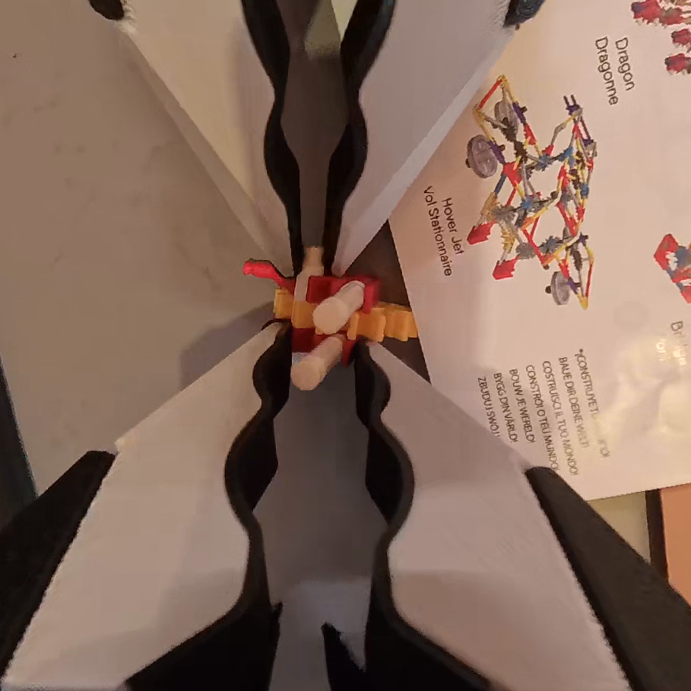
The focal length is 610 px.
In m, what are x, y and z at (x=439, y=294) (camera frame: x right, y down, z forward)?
(0.022, -0.012, 0.151)

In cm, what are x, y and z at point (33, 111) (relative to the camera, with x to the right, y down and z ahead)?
(-8.8, -6.5, 17.5)

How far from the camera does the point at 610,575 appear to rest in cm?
7.5

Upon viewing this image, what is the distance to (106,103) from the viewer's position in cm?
17.1

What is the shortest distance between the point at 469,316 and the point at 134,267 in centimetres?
9.4

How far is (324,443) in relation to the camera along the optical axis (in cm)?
17.0

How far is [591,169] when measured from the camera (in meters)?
0.140

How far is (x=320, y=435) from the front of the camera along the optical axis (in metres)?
0.170

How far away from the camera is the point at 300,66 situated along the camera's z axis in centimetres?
16.1

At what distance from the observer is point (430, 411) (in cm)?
10.6

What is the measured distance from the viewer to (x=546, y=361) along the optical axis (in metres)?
0.146

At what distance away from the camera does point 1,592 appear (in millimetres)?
69

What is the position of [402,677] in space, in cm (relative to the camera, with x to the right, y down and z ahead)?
(0.7, 4.0, 7.0)
